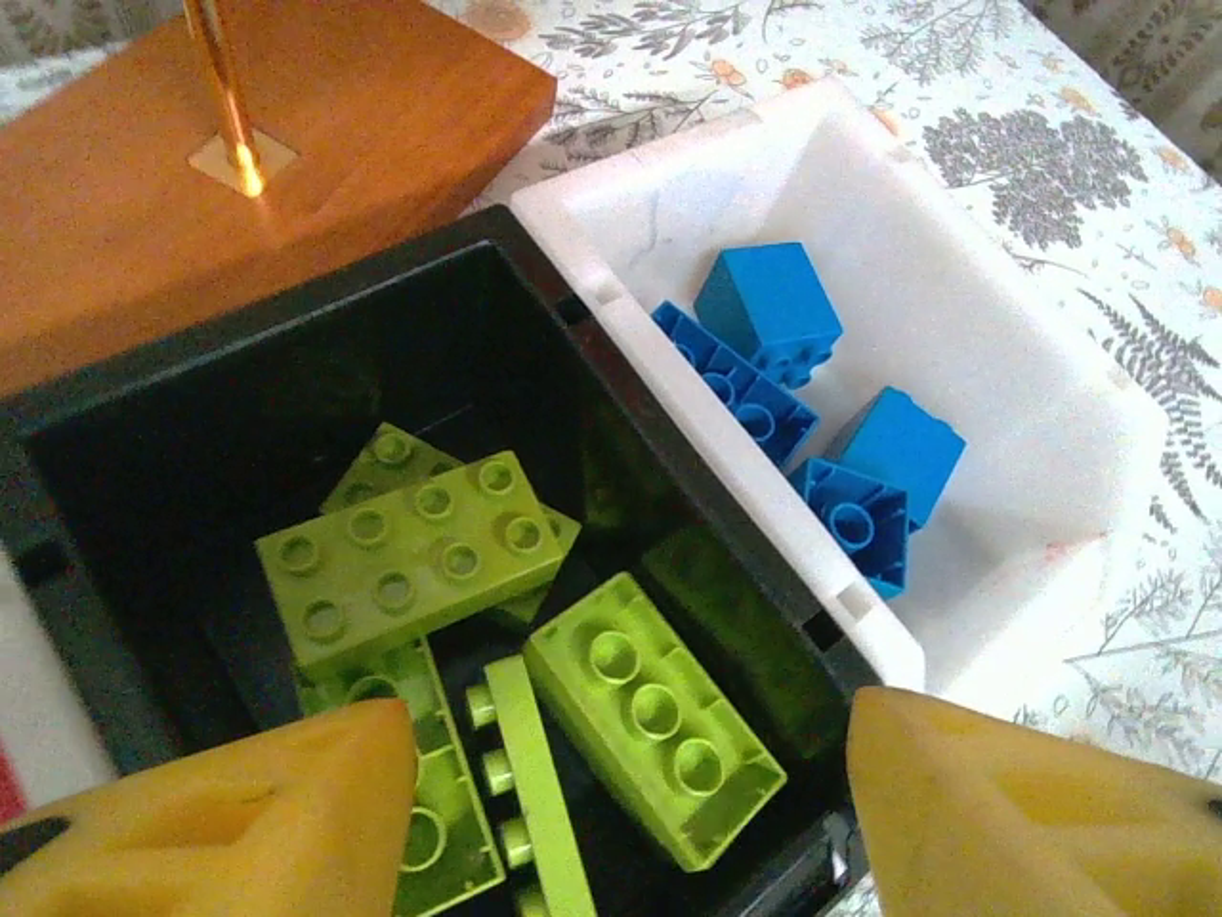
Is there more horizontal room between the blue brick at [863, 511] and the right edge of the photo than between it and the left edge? No.
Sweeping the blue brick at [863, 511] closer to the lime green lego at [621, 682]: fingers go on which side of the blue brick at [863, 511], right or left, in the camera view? Right.
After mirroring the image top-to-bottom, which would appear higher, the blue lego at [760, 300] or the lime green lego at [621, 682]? The lime green lego.
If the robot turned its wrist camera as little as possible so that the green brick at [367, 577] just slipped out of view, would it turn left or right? Right.
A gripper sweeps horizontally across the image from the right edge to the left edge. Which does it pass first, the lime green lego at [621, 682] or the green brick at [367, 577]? The lime green lego.
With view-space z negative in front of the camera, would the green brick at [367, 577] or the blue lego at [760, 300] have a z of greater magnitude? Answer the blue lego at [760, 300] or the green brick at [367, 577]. The blue lego.
